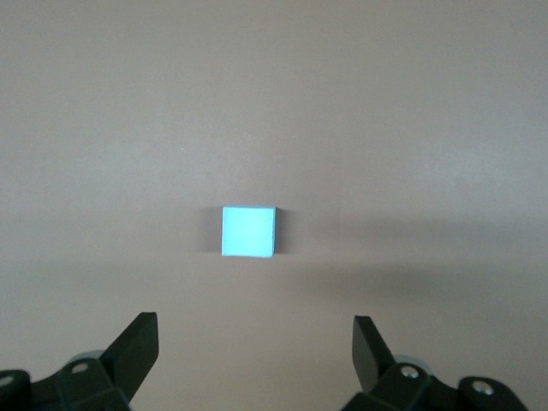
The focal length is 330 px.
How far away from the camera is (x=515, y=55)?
43.0 cm

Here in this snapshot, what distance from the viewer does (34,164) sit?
462 millimetres

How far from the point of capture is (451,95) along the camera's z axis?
0.43 meters

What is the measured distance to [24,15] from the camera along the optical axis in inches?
17.92

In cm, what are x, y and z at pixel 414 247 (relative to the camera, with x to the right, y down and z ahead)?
(18.5, 5.2, 44.4)

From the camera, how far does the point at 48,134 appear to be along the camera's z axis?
46.0 cm

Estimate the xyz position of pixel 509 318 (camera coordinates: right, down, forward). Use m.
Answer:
(0.312, 0.146, 0.441)

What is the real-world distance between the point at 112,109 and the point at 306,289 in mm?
365

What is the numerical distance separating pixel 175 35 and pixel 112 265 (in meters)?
0.33

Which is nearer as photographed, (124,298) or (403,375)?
(403,375)

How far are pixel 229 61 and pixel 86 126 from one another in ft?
0.72

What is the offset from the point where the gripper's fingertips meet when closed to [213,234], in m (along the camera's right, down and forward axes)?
(-0.076, -0.028, 0.291)

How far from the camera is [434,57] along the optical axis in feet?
1.42

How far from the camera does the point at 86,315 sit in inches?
18.36

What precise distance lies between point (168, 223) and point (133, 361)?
348mm

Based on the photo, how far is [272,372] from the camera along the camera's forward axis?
0.46 meters

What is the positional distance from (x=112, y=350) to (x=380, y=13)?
0.48 meters

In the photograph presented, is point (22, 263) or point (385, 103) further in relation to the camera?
point (22, 263)

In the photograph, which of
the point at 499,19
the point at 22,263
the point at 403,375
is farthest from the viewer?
the point at 22,263

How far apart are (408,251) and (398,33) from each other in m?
0.29

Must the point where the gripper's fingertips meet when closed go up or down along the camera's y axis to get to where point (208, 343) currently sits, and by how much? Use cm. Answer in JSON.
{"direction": "down", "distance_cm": 12.5}

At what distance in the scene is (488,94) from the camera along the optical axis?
1.420 ft

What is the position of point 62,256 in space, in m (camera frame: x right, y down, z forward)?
(-0.302, 0.067, 0.465)

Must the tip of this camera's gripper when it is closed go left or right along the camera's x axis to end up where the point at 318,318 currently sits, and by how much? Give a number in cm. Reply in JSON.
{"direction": "right", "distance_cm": 6.7}

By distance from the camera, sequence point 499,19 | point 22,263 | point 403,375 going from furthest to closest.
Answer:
point 22,263
point 499,19
point 403,375

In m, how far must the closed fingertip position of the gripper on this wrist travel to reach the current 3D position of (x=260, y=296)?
0.30
